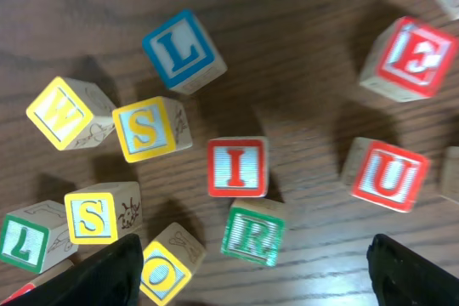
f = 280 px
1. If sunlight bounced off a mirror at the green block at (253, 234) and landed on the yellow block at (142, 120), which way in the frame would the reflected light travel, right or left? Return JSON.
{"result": "left"}
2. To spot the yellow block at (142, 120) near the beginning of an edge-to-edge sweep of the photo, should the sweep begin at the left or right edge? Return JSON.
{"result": "left"}
